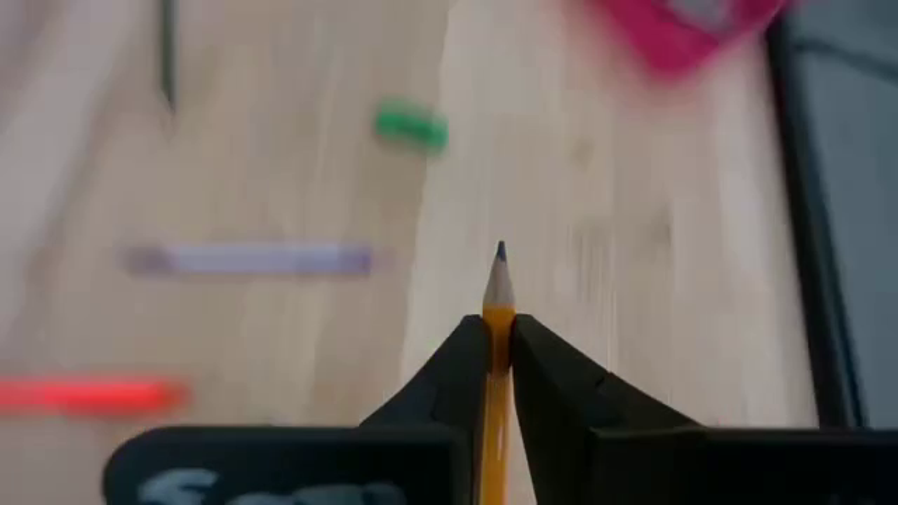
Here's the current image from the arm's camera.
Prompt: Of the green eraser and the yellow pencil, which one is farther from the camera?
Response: The green eraser.

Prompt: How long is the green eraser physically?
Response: 0.050 m.

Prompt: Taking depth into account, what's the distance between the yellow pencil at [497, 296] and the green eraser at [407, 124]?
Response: 0.224 m.

